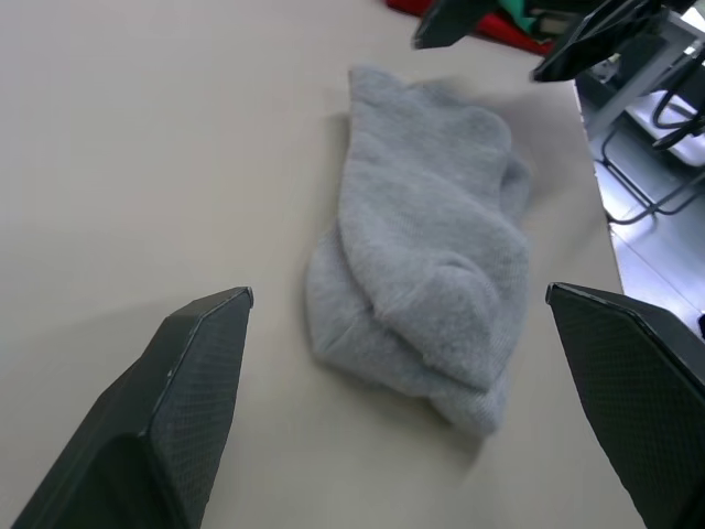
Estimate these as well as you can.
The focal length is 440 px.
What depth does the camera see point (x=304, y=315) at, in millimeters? 143 millimeters
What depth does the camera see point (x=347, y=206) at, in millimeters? 154 millimeters
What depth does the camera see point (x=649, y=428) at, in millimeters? 67 millimeters
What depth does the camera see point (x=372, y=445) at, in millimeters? 127 millimeters
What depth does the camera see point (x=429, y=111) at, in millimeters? 216 millimeters
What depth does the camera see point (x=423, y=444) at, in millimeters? 134 millimeters
